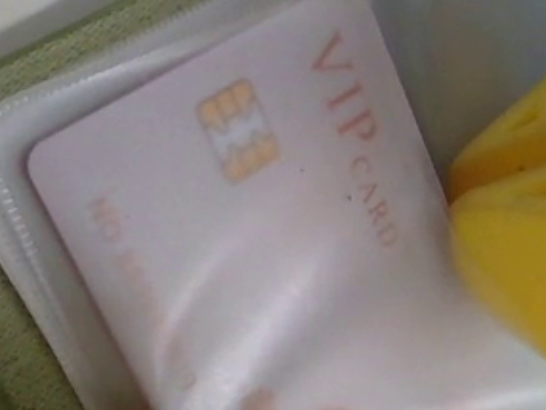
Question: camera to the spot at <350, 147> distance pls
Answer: Roughly 10.7 centimeters from the viewpoint.

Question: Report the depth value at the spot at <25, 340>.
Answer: Approximately 8.7 centimeters.

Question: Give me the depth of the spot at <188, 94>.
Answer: Approximately 9.4 centimeters.

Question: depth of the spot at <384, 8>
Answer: That's 12.3 centimeters.

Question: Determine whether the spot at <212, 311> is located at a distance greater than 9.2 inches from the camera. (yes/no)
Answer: No

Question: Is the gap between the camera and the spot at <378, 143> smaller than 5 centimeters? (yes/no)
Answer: No

